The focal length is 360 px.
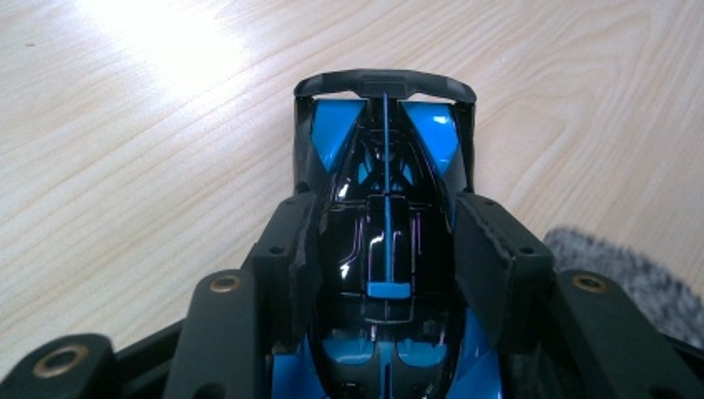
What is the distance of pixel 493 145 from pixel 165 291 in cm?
15.0

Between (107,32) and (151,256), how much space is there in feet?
0.489

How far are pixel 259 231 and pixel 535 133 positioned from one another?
0.135 meters

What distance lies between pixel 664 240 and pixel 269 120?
17.6 cm

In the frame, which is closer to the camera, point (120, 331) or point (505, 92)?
point (120, 331)

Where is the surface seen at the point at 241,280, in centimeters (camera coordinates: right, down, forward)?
(-2.1, 1.6, 6.8)

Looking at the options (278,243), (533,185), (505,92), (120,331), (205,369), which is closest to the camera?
(205,369)

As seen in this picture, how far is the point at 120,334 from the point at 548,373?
0.126 meters

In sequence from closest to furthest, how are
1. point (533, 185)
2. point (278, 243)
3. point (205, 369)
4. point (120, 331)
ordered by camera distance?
point (205, 369) → point (278, 243) → point (120, 331) → point (533, 185)

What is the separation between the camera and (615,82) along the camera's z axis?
0.193 m

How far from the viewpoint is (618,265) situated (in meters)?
0.138

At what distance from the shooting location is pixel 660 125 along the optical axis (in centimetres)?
17.7

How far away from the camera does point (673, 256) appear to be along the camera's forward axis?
0.140 m

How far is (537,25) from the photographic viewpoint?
218 mm

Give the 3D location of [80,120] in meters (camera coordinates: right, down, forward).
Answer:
(-0.127, -0.037, 0.168)

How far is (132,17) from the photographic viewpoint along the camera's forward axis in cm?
21.0

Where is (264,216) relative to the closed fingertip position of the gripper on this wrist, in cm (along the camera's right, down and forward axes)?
(-4.5, 0.1, 3.2)

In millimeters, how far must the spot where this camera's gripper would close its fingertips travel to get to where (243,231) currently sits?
60

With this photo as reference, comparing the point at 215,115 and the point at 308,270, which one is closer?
the point at 308,270

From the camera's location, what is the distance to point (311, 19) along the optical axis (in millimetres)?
214

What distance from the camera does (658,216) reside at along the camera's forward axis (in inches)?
5.88

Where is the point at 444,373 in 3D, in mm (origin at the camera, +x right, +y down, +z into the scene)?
(21, 39, 81)

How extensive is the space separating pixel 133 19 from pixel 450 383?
9.68 inches

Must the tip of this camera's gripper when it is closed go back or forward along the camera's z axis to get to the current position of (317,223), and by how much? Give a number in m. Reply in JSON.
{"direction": "back", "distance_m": 0.019}

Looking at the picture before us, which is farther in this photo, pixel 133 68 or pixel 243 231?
pixel 133 68

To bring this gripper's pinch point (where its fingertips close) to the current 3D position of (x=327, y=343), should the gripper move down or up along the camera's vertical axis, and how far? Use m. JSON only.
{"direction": "down", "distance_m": 0.027}

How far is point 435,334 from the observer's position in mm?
84
